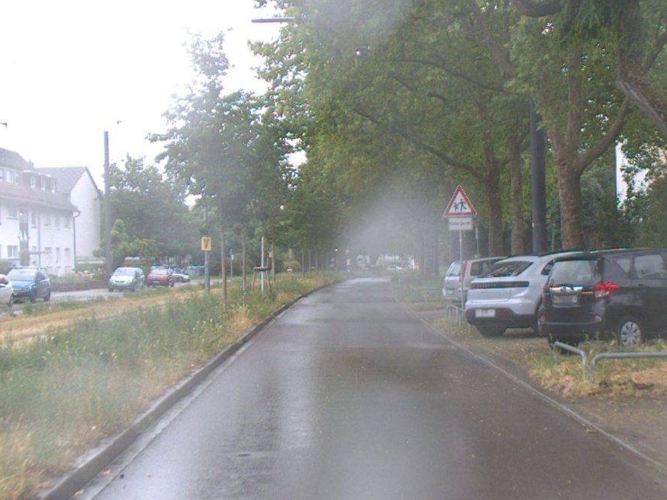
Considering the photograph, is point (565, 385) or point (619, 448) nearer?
point (619, 448)

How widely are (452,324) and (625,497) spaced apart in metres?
20.8

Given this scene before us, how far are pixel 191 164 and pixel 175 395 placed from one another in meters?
17.4

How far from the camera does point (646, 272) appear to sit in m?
19.3

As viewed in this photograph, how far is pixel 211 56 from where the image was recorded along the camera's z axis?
31522mm

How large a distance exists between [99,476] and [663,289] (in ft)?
40.0

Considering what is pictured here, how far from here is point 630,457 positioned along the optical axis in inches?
382

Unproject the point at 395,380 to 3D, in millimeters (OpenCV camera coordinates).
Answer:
(1540, 3118, 30512)

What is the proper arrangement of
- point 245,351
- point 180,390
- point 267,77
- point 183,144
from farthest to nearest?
point 267,77, point 183,144, point 245,351, point 180,390

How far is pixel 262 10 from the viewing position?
29.1 m

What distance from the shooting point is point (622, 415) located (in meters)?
11.9

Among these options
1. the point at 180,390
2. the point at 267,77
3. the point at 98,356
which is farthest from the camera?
the point at 267,77

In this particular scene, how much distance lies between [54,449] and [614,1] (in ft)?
40.3

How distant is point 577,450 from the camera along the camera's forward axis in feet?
32.9

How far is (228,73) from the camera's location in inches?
1240

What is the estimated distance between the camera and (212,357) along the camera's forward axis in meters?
19.0

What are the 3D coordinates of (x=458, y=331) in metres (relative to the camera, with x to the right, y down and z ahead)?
(2.75, 1.71, 26.87)

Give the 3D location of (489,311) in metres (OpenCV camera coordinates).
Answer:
(3.17, 1.20, 24.80)

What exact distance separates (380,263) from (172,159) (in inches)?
230

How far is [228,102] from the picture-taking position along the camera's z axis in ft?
106

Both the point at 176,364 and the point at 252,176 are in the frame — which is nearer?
the point at 176,364

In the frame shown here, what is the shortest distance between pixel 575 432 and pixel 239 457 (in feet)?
10.1
